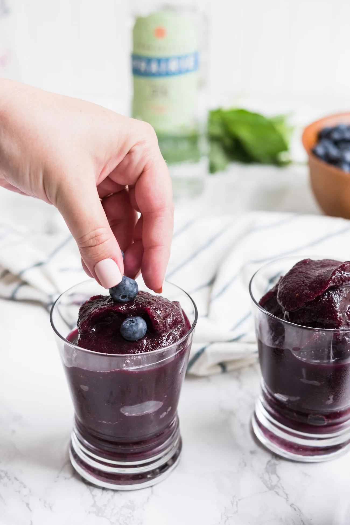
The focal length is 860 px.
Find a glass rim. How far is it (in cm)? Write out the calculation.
Position in the image: (122, 355)
Edge pixels: (51, 325), (193, 329)
Apparent size = √((193 − 51)² + (329 − 325)²) = 142 px
Actual size ≈ 8.0 cm
Depth = focal length × actual size ÷ apparent size = 860 × 8.0 ÷ 142 = 48.5 cm
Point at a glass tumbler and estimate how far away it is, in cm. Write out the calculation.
Position in the image: (122, 399)
Edge pixels: (92, 279), (136, 487)
Apparent size = √((136 − 92)² + (487 − 279)²) = 213 px
Actual size ≈ 12.4 cm
Depth = focal length × actual size ÷ apparent size = 860 × 12.4 ÷ 213 = 50.1 cm
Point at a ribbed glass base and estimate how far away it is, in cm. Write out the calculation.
Position in the image: (127, 463)
Edge pixels: (72, 465), (178, 460)
Apparent size = √((178 − 72)² + (465 − 460)²) = 106 px
Actual size ≈ 6.3 cm
Depth = focal length × actual size ÷ apparent size = 860 × 6.3 ÷ 106 = 51.1 cm
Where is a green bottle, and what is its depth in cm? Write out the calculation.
Position in the image: (171, 90)
Edge pixels: (160, 7), (187, 194)
Apparent size = √((187 − 160)² + (194 − 7)²) = 189 px
Actual size ≈ 18.2 cm
Depth = focal length × actual size ÷ apparent size = 860 × 18.2 ÷ 189 = 82.8 cm
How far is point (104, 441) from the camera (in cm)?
50.5
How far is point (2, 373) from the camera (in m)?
0.587
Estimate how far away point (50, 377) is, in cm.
58.9
